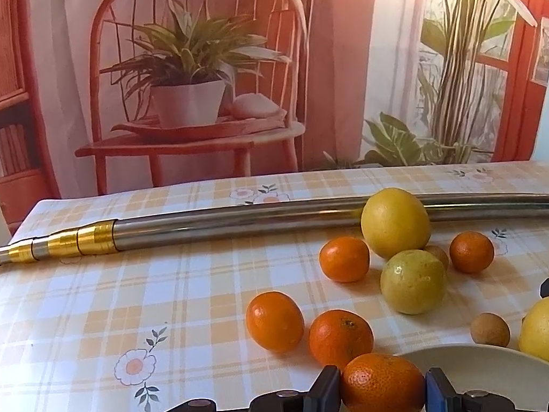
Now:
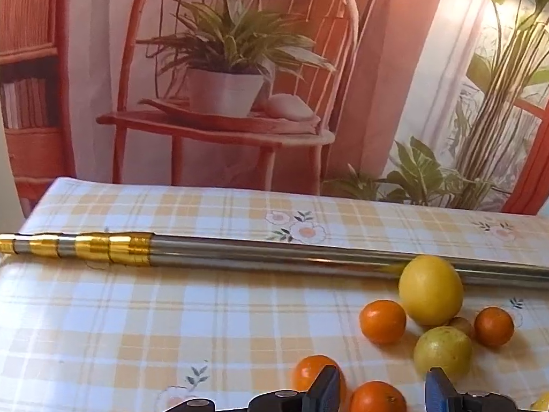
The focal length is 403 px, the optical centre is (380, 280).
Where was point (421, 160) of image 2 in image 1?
[395, 134]
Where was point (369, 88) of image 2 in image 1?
[328, 72]
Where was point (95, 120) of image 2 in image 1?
[74, 154]
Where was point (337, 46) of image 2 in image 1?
[288, 38]
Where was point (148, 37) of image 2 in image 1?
[110, 65]
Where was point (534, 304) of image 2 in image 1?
[519, 232]
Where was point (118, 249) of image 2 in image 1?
[86, 240]
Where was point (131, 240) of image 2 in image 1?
[96, 229]
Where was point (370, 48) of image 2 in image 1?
[320, 34]
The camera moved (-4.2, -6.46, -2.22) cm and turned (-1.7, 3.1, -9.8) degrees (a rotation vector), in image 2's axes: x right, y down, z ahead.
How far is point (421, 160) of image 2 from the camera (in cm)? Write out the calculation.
In image 1: (395, 134)
Lens distortion: too large to triangulate
Depth by eye ~ 77.5 cm
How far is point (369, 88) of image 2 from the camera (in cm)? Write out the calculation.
In image 1: (328, 72)
Lens distortion: too large to triangulate
Depth by eye ~ 66.1 cm
